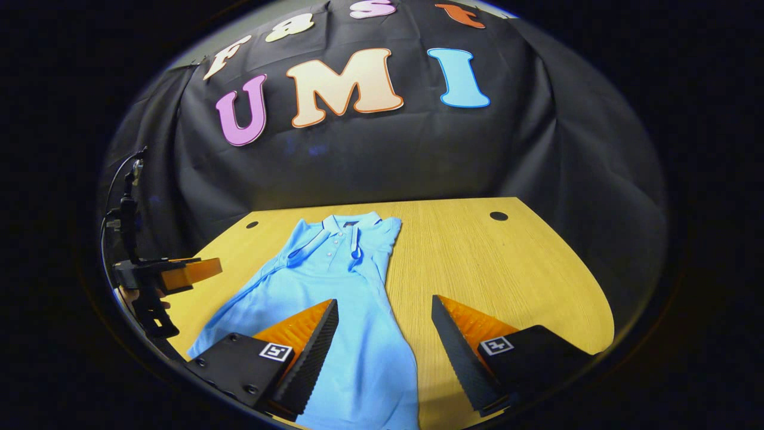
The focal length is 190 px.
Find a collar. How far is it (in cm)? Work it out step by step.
Pixel: (367, 220)
Opposite edges: (322, 225), (381, 220)
Apparent size = √((381 − 322)² + (225 − 220)²) = 59 px
True size ≈ 17.1 cm
Depth = focal length × true size ÷ apparent size = 190 × 17.1 ÷ 59 = 55.1 cm
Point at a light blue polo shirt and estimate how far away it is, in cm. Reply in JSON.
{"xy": [327, 266], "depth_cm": 36.8}
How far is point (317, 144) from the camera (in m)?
0.554
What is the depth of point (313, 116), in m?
0.495
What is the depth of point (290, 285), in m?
0.320
